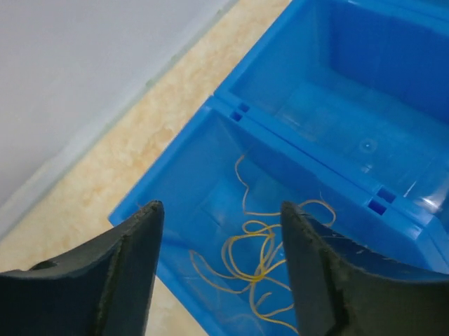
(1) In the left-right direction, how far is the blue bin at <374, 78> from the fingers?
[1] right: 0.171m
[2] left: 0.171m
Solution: [1] right: 0.171m
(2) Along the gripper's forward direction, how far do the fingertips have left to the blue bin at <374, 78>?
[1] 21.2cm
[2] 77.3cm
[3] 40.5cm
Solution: [1] 21.2cm
